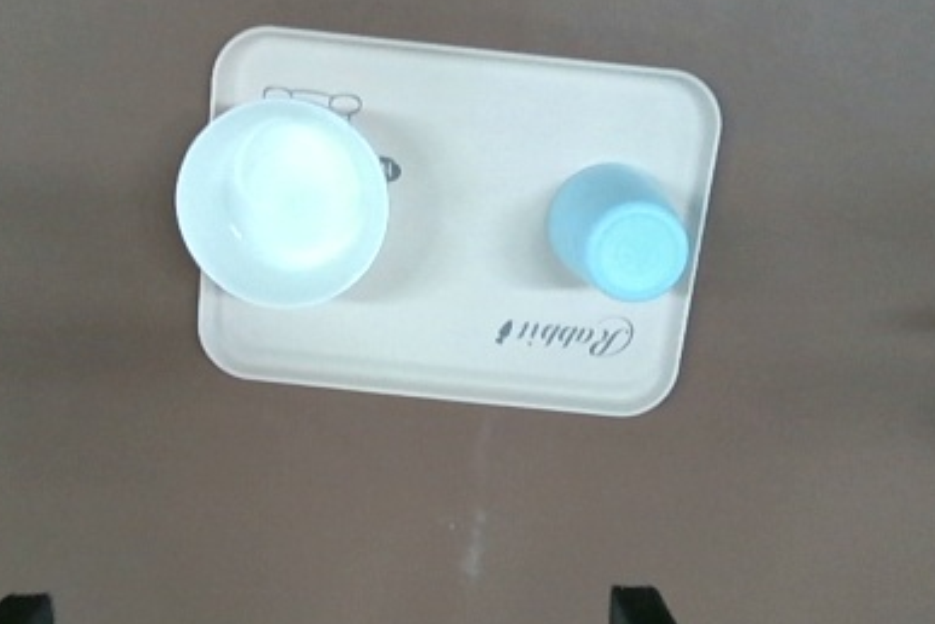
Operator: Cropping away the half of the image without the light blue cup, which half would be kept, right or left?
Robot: right
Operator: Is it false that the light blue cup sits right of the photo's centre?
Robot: no
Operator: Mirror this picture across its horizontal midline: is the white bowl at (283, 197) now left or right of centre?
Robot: left
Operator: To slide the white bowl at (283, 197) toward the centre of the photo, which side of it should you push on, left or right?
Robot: left
